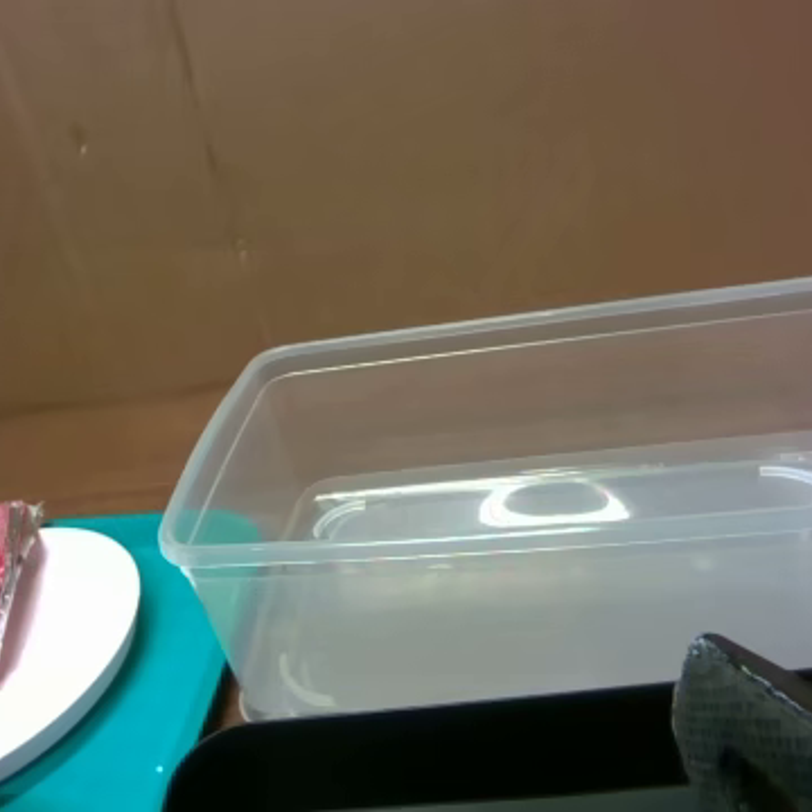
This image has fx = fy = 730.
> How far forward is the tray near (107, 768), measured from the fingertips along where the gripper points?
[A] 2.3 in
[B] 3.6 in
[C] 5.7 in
C
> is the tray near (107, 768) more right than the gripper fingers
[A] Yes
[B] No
B
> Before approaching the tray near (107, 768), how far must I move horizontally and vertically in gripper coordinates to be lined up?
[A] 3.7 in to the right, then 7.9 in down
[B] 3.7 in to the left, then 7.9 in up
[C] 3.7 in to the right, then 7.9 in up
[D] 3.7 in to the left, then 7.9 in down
D
